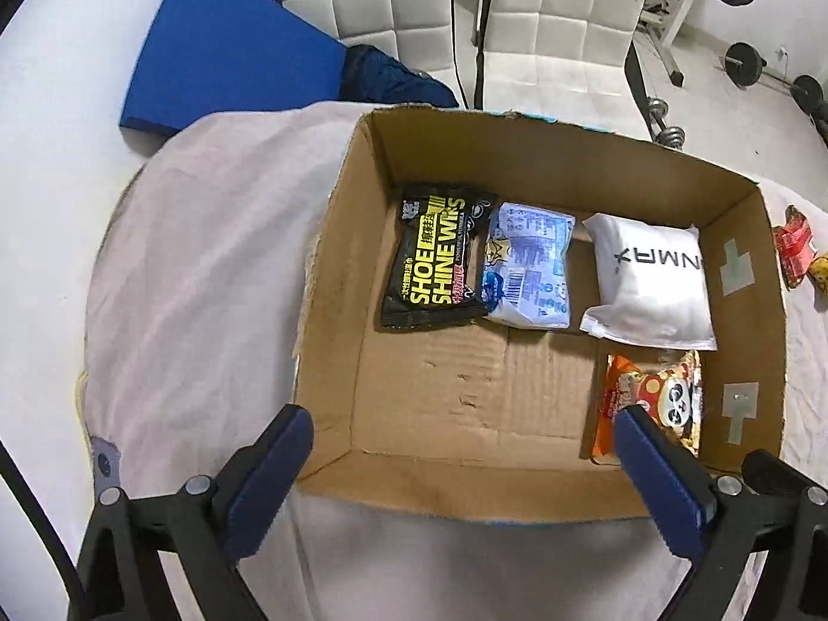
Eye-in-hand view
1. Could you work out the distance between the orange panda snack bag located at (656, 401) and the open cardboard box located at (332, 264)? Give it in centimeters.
roughly 24.3 cm
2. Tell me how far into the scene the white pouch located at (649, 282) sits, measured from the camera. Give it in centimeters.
roughly 25.0 cm
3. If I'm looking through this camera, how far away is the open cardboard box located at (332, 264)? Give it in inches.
roughly 8.8 in
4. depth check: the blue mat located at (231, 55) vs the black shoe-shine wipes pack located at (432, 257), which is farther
the blue mat
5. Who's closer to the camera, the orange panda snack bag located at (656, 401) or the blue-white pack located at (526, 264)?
the orange panda snack bag
